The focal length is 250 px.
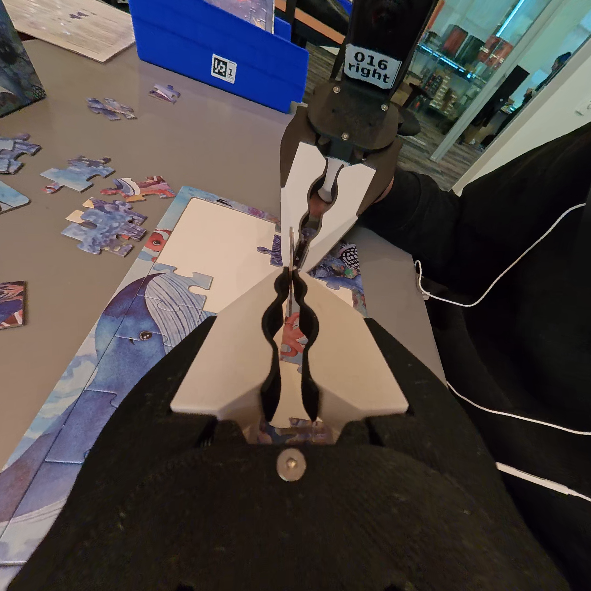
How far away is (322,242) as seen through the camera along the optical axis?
18.0cm

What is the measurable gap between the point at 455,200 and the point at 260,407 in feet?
1.323

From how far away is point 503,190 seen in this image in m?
0.293

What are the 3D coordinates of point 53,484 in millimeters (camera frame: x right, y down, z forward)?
(-115, 89, 117)

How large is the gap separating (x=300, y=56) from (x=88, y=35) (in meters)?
0.339

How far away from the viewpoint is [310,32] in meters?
1.287

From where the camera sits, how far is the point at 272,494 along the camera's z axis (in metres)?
0.046

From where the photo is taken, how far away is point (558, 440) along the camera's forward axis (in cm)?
17.4

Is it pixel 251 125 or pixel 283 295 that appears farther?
pixel 251 125

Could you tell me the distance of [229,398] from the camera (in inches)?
2.62

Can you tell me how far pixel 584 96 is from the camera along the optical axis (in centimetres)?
191.5

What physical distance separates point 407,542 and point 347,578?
11 mm

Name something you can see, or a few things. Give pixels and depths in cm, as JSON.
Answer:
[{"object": "blue bin", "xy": [217, 48], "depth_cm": 41.3}, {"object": "tabletop", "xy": [204, 134], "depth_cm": 35.2}, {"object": "puzzle tray", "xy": [223, 236], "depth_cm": 25.0}]

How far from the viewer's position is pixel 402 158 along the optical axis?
3.028 meters

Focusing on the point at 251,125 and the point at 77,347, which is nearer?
the point at 77,347

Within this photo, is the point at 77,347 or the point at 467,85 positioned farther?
the point at 467,85

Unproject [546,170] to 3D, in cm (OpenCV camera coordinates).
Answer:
(25.8, -12.8, 25.5)

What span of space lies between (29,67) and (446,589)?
0.457 metres
